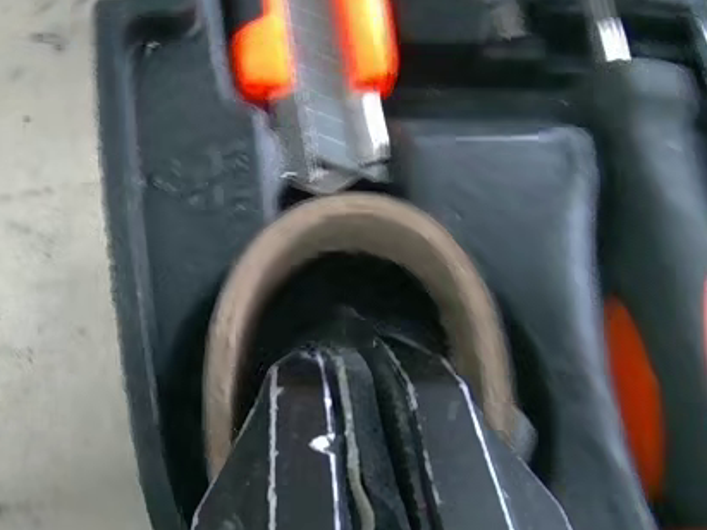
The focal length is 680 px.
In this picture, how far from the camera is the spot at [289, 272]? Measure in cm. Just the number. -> 9
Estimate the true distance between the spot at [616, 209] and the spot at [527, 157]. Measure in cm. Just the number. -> 2
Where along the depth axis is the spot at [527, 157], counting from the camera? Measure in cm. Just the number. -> 12
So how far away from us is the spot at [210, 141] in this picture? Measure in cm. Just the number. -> 11
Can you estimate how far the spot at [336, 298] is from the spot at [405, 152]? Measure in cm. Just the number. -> 3
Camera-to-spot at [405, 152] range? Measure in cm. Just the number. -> 11
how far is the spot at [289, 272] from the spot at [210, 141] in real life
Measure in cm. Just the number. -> 3
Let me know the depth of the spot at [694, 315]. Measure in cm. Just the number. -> 11
